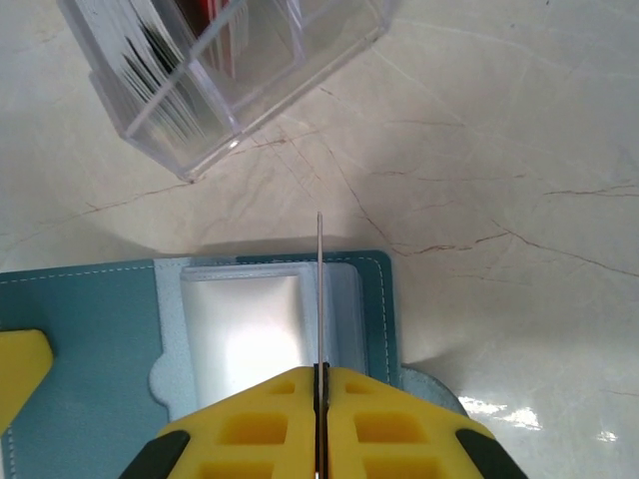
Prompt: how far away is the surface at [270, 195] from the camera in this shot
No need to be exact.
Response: 15 cm

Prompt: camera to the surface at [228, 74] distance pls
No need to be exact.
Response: 12 cm

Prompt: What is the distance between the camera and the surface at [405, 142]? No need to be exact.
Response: 13 cm

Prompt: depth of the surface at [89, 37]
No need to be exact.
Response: 10 cm

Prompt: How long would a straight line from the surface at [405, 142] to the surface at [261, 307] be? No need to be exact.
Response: 7 cm

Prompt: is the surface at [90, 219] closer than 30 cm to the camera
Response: yes

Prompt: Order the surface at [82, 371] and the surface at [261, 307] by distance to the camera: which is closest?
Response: the surface at [261, 307]

